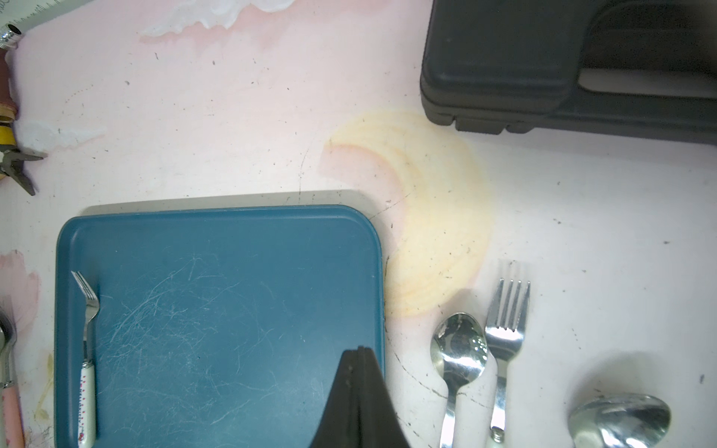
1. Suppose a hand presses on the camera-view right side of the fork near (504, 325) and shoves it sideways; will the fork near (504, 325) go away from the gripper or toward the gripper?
Toward the gripper.
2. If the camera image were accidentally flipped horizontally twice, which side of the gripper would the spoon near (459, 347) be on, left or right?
Right.
